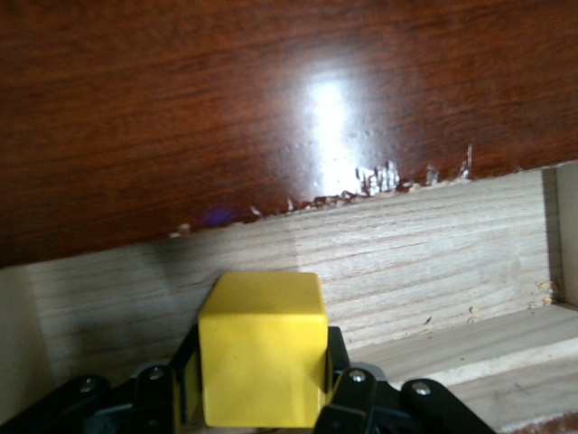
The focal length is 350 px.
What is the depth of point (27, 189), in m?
0.10
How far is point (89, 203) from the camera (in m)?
0.10
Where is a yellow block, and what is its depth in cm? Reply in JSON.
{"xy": [262, 320], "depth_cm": 13.4}
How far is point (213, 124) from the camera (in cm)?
10.2
